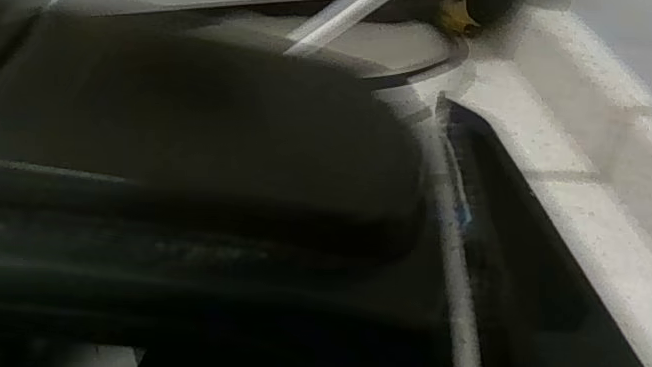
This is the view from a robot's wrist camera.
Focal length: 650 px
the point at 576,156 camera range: 328 mm.
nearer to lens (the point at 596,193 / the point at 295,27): The point at 596,193.
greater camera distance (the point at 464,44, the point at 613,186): The point at 464,44.
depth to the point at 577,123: 334 mm.
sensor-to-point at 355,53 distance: 385 mm.
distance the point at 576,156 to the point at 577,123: 19 mm.
